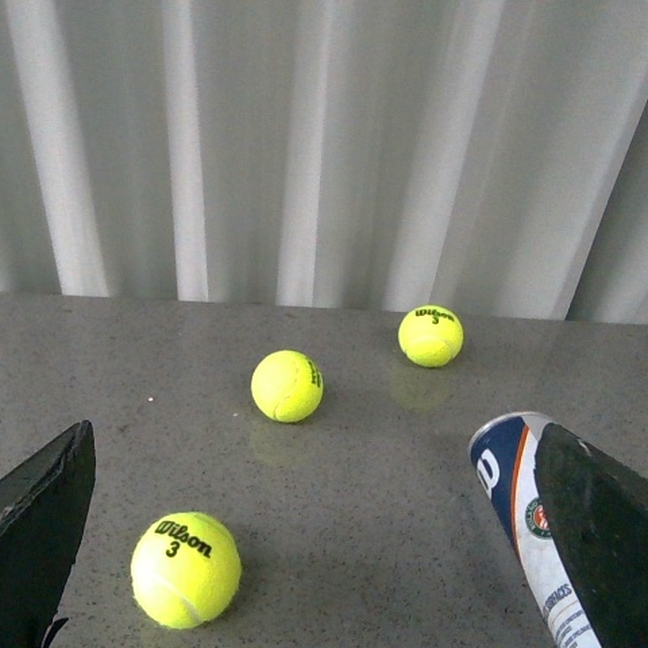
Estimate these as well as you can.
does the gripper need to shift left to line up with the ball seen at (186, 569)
Yes
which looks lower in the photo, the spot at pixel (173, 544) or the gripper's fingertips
The spot at pixel (173, 544)
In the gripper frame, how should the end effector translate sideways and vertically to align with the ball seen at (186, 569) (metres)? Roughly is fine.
Left 0.05 m, then down 0.21 m
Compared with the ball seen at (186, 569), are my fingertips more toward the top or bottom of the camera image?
Top
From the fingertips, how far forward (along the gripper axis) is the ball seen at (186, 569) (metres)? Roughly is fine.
0.12 m
